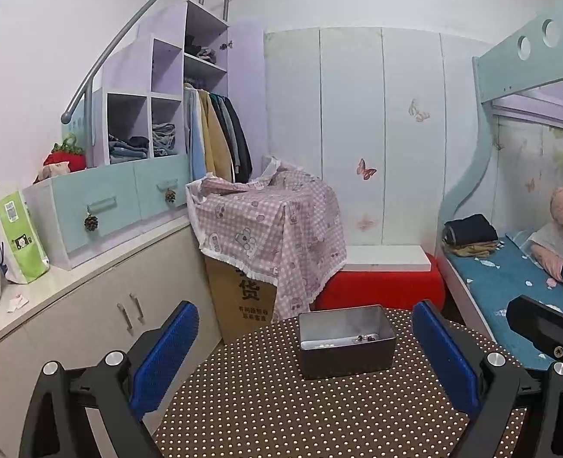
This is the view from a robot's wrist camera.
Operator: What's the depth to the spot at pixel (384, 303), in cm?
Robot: 143.5
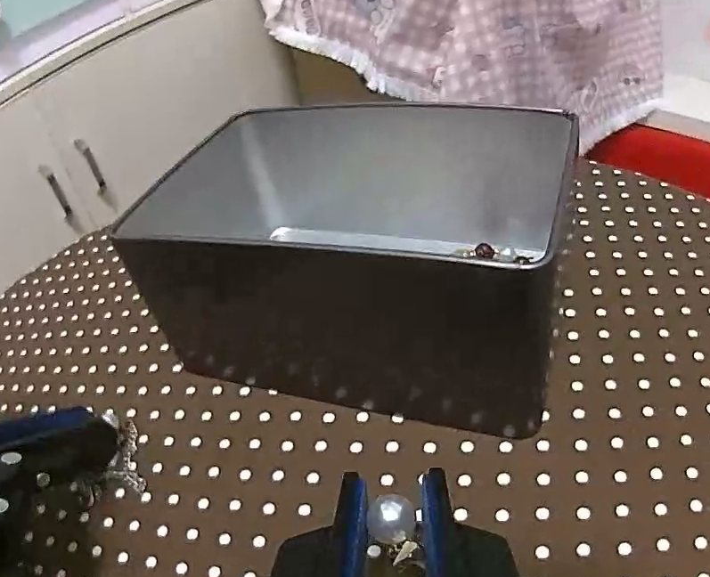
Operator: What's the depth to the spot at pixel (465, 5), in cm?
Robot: 68.1
